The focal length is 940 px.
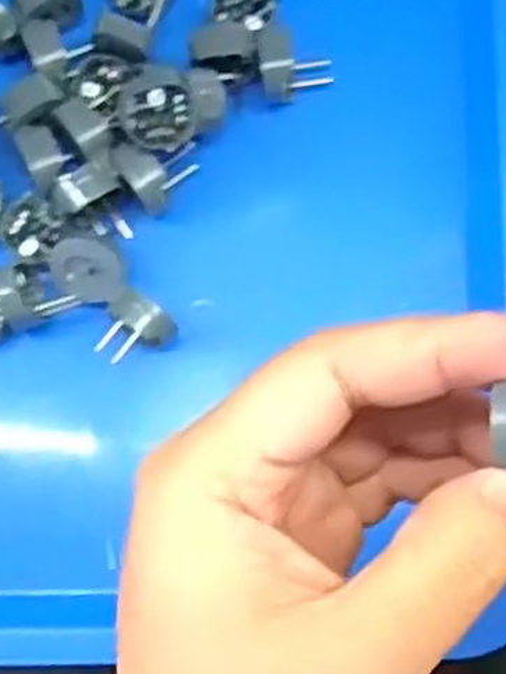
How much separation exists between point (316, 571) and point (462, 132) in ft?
0.854

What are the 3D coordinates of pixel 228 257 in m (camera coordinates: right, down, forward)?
(-0.010, -0.033, 0.410)

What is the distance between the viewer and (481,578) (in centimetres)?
18.2

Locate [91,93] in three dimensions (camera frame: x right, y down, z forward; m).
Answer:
(-0.067, -0.100, 0.412)

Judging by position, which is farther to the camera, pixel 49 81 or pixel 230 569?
pixel 49 81

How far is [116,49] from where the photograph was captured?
16.00 inches

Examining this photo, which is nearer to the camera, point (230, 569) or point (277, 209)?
point (230, 569)

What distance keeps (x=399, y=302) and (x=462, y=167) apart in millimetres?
62

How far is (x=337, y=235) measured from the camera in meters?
0.410

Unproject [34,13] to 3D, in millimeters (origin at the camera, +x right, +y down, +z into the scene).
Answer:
(-90, -132, 413)

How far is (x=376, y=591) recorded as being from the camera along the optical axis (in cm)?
18.3

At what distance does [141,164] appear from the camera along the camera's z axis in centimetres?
39.1

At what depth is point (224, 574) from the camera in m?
0.187

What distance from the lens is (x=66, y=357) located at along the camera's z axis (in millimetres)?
410

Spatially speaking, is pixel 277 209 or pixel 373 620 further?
pixel 277 209

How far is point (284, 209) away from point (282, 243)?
1.5 cm

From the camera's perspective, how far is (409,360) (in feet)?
0.620

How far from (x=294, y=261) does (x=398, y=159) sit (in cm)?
6.2

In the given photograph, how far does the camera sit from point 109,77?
1.355 feet

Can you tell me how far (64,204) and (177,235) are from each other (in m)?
0.048
